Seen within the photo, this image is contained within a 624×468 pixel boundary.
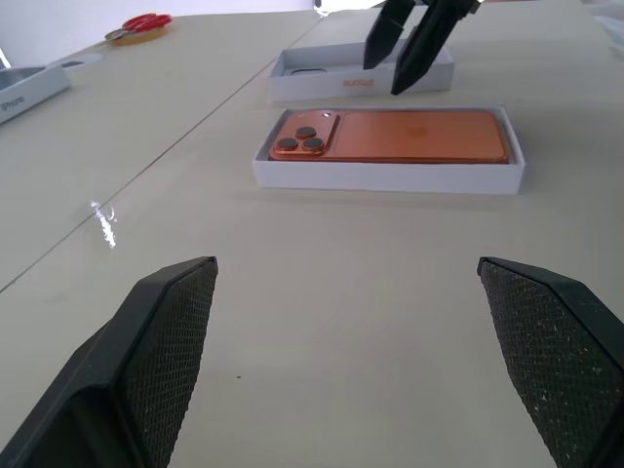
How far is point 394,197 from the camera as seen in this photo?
0.25 m

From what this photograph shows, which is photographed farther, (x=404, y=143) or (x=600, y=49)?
(x=600, y=49)

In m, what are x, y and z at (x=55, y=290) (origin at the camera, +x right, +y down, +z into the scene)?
(-0.152, 0.032, 0.225)

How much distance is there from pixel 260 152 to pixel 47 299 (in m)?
0.16

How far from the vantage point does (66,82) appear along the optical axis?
521mm

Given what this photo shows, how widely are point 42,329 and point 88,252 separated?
0.06 m

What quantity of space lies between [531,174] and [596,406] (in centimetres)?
22.6

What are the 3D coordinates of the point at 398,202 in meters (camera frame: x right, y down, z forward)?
(0.055, -0.022, 0.248)

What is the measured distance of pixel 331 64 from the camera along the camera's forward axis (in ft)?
1.39

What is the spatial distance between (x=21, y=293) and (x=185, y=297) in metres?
0.21

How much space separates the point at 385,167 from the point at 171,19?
27.63 inches

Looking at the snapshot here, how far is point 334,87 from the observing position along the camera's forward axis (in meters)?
0.38

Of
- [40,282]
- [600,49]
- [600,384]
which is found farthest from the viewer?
[600,49]

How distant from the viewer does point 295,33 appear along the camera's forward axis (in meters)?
0.61

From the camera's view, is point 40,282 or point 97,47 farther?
point 97,47

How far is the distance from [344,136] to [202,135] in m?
0.15

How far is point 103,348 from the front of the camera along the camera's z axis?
6.1cm

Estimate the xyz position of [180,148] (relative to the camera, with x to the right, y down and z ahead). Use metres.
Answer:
(-0.118, -0.079, 0.343)

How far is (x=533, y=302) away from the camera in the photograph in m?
0.08

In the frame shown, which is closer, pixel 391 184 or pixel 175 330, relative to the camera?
pixel 175 330

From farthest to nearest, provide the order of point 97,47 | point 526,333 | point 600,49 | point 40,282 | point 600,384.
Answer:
point 97,47 > point 600,49 > point 40,282 > point 526,333 > point 600,384

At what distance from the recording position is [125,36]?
2.280ft

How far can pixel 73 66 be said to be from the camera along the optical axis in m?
0.61
